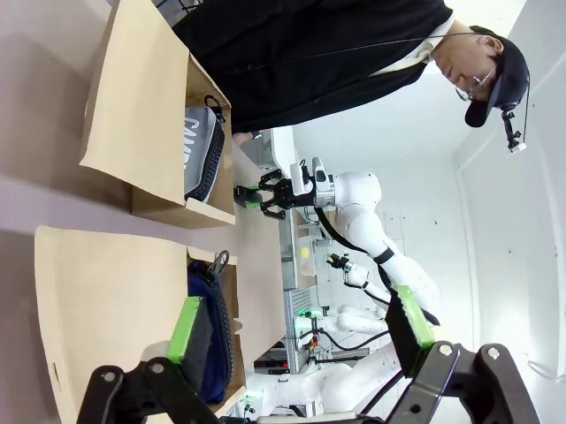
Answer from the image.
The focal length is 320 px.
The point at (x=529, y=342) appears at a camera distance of 7.3 ft.
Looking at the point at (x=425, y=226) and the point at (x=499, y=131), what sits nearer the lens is the point at (x=499, y=131).
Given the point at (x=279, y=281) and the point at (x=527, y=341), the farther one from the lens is the point at (x=527, y=341).
